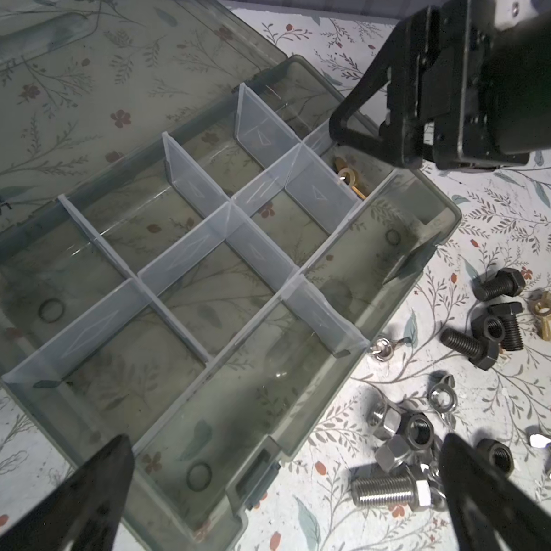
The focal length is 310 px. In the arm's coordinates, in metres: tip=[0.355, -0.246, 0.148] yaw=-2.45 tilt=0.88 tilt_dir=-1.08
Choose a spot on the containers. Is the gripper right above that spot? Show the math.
Containers: at (226, 215)
Going straight down, the gripper lands at: (239, 428)
Error right in the image ~ -0.021 m
Error up in the image ~ 0.124 m
Image right, in the arm's axes = (cos(yaw), sin(yaw)) = (cos(-2.45), sin(-2.45)) = (-0.770, -0.638)
Image up, in the arm's axes = (-sin(yaw), cos(yaw)) = (0.638, -0.770)
Move = error right * image right + error up * image up = -0.021 * (-0.770, -0.638) + 0.124 * (0.638, -0.770) = (0.095, -0.082) m
Goal = tip + move = (0.355, -0.246) + (0.095, -0.082) = (0.450, -0.328) m
Distance to move = sqrt(0.095**2 + (-0.082)**2) = 0.125 m
Lined up (within 0.02 m)? 0.125 >= 0.02, so no
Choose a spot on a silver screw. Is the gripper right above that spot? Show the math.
Silver screw: at (388, 492)
Going straight down, the gripper lands at: (239, 428)
Error right in the image ~ 0.099 m
Error up in the image ~ -0.038 m
Image right, in the arm's axes = (cos(yaw), sin(yaw)) = (cos(-2.45), sin(-2.45)) = (-0.770, -0.638)
Image up, in the arm's axes = (-sin(yaw), cos(yaw)) = (0.638, -0.770)
Move = error right * image right + error up * image up = 0.099 * (-0.770, -0.638) + (-0.038) * (0.638, -0.770) = (-0.100, -0.034) m
Goal = tip + move = (0.355, -0.246) + (-0.100, -0.034) = (0.255, -0.280) m
Distance to move = sqrt((-0.100)**2 + (-0.034)**2) = 0.106 m
Lined up (within 0.02 m)? 0.106 >= 0.02, so no
